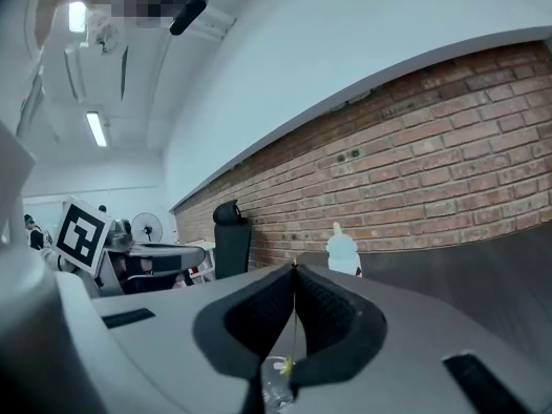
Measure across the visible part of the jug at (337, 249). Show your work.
Actual size: about 7.9 cm
Opposite edges: (326, 250), (357, 248)
Size in pixels = sqrt((357 - 326)^2 + (250 - 248)^2) = 31 px
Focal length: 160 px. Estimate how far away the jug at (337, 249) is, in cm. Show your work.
Distance from the camera = focal length * actual size / size in pixels = 160 * 7.9 / 31 = 40.8 cm
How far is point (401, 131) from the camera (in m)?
0.537
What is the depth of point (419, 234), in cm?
51.6
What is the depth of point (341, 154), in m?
0.703
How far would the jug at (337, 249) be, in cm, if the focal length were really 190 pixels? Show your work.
Distance from the camera = focal length * actual size / size in pixels = 190 * 7.9 / 31 = 48.4 cm
